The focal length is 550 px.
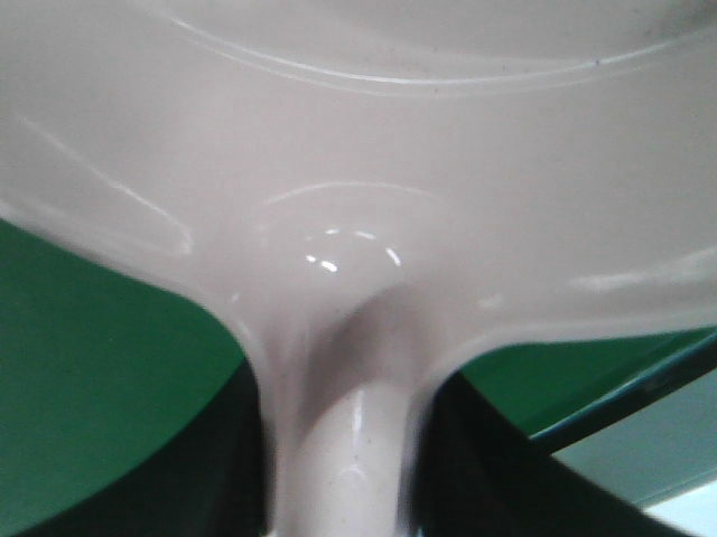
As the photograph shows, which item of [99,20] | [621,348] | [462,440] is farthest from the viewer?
[621,348]

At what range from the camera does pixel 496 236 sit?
11.3cm

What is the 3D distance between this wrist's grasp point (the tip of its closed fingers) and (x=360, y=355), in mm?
14

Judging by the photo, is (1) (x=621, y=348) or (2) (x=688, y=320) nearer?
(2) (x=688, y=320)

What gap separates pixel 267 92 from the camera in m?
0.119

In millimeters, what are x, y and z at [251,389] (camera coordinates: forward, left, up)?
(93, 15, -24)

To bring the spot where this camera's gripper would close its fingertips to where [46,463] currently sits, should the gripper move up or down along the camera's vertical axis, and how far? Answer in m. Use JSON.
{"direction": "down", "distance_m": 0.093}

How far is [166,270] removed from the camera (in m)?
0.145

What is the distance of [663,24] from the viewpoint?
0.107m

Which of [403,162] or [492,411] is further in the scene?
[403,162]

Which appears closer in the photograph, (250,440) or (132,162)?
(250,440)

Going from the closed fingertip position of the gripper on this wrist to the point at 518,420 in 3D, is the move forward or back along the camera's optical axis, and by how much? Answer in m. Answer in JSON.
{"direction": "forward", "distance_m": 0.090}

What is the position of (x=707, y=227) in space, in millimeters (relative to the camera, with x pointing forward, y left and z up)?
(111, -73, 3)

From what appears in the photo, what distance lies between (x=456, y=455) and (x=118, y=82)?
95mm

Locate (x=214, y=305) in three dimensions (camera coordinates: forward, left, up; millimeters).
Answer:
(156, 36, -17)

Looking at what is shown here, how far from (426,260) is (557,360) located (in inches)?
4.06

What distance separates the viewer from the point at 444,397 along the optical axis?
9.1 cm

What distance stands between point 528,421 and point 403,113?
0.487 feet

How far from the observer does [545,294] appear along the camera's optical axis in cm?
11.5

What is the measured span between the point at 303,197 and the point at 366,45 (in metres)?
0.034

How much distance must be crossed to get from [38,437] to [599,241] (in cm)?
28.8

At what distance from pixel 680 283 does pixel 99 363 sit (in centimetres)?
22.6

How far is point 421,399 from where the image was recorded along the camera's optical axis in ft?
0.350

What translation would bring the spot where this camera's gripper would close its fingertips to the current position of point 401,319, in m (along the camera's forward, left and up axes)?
(-0.014, -0.011, 0.016)

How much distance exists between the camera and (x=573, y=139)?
11.3 cm

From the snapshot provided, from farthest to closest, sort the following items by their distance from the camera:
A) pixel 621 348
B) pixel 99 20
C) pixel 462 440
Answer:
pixel 621 348
pixel 99 20
pixel 462 440

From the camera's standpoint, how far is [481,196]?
4.55 inches
